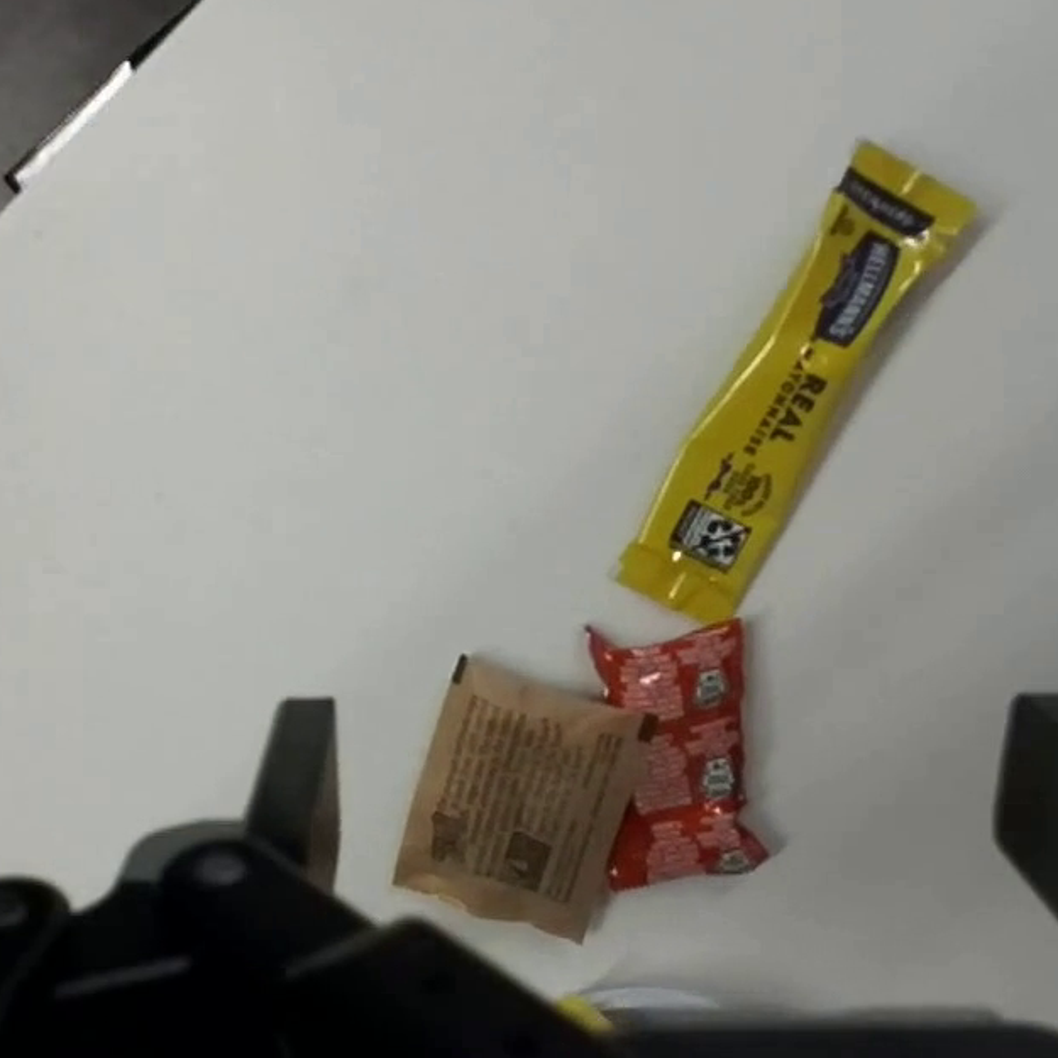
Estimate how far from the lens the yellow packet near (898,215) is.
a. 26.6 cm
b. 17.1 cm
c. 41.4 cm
a
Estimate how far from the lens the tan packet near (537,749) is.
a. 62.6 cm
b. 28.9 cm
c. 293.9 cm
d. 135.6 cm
b
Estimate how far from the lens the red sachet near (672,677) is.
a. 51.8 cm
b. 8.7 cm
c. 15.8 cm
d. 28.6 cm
d
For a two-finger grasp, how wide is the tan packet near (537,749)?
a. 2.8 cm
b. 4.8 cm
b
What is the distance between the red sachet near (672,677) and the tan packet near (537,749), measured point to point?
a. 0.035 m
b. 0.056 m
a
